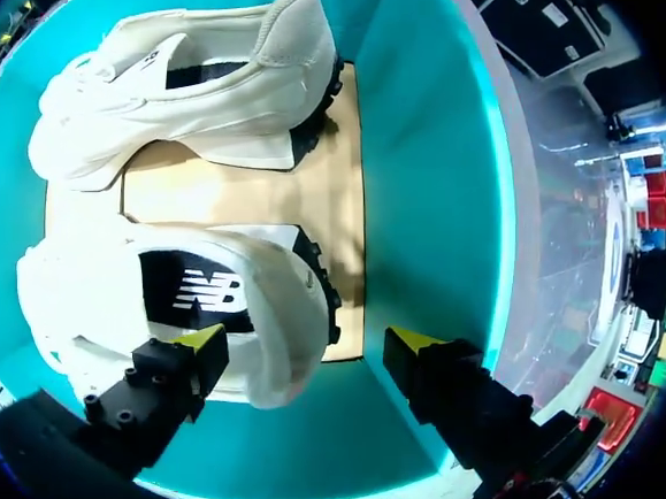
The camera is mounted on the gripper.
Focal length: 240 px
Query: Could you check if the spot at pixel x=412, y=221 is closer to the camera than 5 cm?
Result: No.
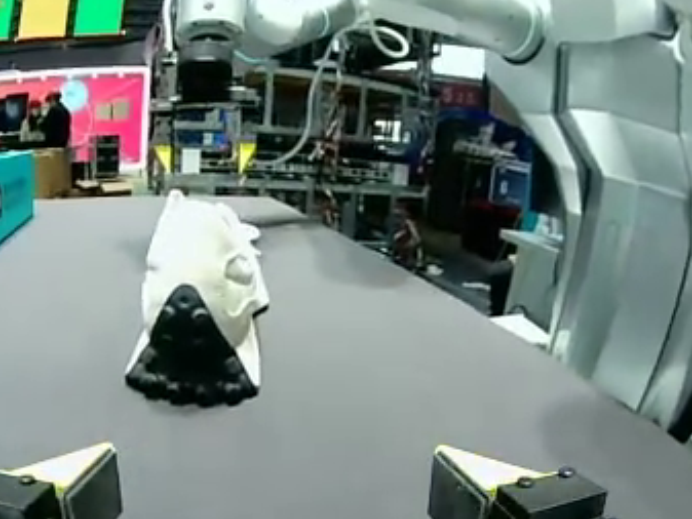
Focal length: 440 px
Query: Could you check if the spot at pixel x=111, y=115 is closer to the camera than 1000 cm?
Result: Yes.
